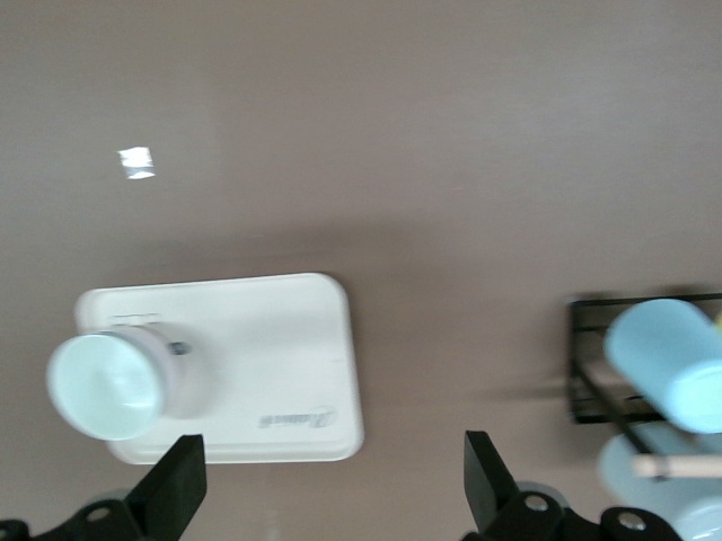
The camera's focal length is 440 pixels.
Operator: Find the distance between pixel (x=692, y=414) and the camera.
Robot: 12 inches.
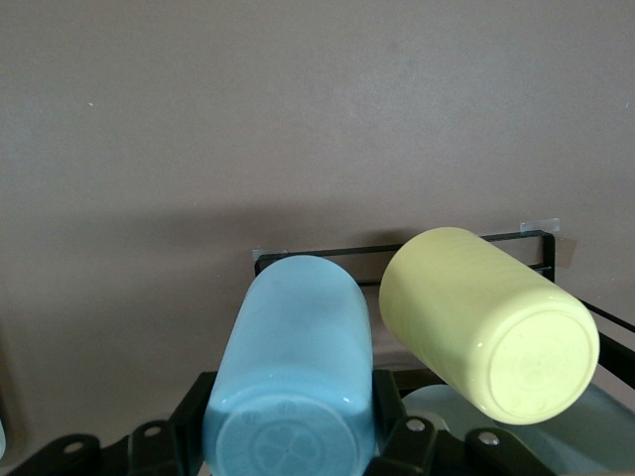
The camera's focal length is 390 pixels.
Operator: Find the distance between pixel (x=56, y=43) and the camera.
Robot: 10 inches.
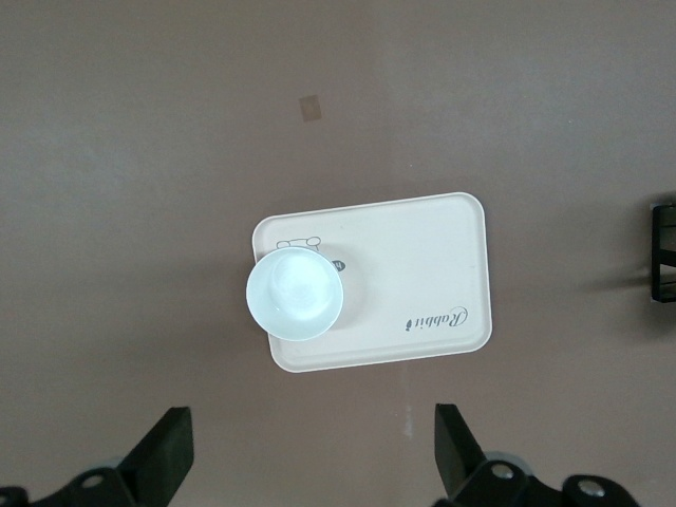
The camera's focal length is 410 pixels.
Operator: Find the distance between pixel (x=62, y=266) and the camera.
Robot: 22 inches.
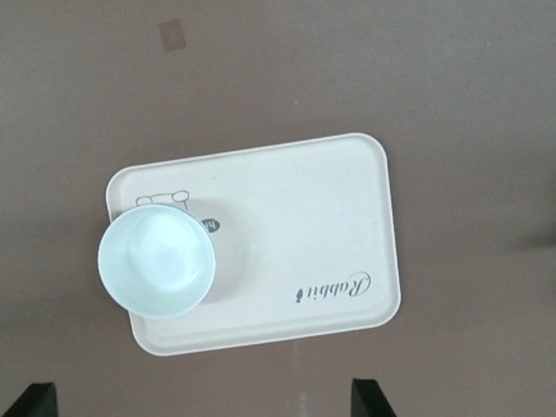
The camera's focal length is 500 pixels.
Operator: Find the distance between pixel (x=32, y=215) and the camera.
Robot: 21 inches.
